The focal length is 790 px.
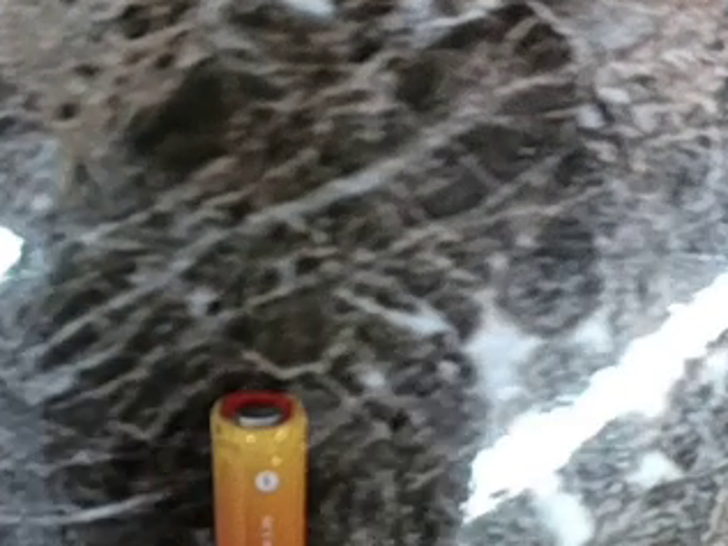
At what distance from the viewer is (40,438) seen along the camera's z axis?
0.088 meters

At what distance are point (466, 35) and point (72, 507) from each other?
0.238 feet

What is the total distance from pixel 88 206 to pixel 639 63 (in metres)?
0.064

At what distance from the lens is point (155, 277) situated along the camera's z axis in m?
0.085

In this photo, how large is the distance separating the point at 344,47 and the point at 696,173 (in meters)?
0.045

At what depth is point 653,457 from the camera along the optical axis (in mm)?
100

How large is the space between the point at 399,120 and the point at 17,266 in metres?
0.045

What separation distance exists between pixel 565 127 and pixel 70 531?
77 mm

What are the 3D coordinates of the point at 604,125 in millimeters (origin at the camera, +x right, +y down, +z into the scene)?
(28, -16, 87)

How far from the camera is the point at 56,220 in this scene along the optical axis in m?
0.081

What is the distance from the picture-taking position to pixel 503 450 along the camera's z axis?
0.096 metres

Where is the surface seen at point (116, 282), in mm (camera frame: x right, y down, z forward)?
(-27, 1, 84)

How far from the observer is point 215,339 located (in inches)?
3.44

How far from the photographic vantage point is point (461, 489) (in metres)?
0.097

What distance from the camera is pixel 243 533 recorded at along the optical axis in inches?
3.38

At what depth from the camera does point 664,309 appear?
9.4 centimetres

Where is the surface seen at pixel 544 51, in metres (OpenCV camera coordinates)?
(0.020, -0.024, 0.084)

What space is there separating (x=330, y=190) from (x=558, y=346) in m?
0.033
